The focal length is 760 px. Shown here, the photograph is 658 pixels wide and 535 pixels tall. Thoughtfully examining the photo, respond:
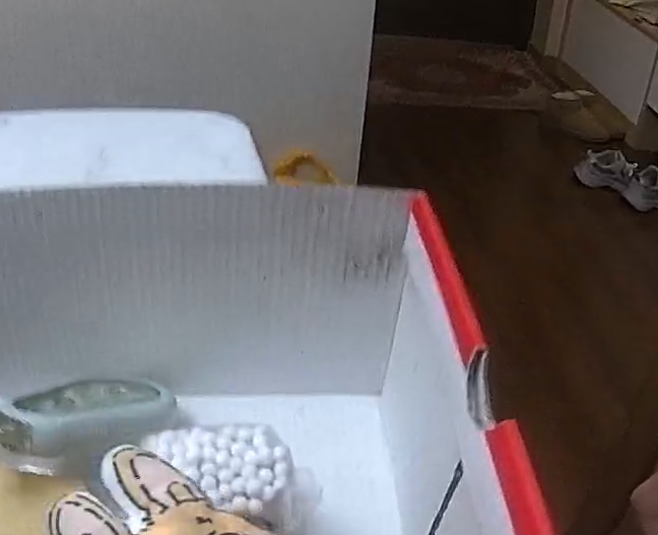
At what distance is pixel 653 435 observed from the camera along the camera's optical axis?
0.530 metres

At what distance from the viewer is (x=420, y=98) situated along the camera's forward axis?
2.530 metres

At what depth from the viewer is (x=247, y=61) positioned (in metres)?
1.283

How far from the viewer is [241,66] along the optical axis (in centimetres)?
128.6

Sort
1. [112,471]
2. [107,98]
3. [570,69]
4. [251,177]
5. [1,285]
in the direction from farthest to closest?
[570,69] → [107,98] → [251,177] → [1,285] → [112,471]

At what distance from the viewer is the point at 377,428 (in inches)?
12.86

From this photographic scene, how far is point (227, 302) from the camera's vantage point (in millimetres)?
303

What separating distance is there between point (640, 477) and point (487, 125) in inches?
81.16

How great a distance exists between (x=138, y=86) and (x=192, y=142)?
80.2 cm

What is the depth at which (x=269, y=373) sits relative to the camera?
32.7 centimetres

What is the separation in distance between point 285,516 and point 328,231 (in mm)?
111

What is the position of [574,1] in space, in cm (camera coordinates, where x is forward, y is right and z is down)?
(277.2, 98.6, -107.7)

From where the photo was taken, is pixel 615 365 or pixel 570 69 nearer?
pixel 615 365

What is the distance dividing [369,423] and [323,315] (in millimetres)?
55

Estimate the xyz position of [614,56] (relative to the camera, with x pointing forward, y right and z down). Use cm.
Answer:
(254.0, 104.2, -79.1)

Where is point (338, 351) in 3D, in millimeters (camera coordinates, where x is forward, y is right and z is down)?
(325, 4, 36)

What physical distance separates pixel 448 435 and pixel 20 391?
7.60 inches

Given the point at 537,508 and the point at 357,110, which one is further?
the point at 357,110

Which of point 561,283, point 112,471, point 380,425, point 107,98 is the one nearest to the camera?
point 112,471

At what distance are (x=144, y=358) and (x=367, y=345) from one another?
0.095 metres

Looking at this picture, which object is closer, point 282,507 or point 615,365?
point 282,507

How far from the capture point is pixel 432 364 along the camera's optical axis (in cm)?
25.6

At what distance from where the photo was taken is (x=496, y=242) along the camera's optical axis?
189.2cm
